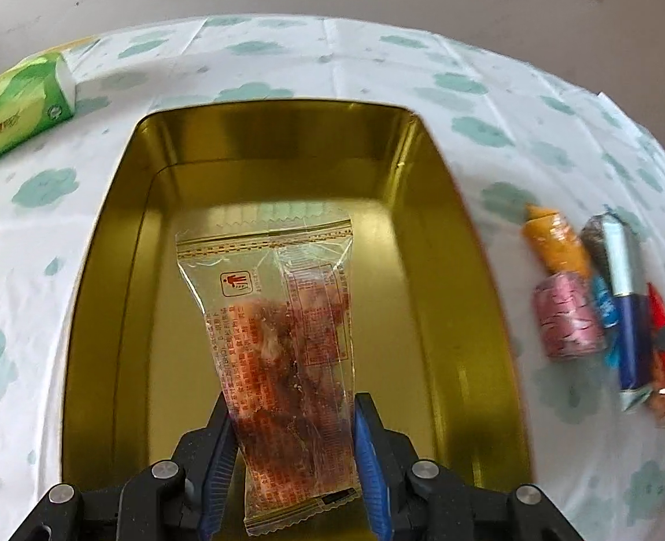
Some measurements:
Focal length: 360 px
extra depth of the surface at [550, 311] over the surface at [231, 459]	0.099 m
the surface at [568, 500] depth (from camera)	0.140 m
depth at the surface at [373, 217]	0.222 m
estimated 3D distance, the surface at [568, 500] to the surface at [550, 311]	0.114 m
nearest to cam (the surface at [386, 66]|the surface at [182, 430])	The surface at [182, 430]
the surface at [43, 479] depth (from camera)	0.112 m
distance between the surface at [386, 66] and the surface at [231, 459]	0.394 m
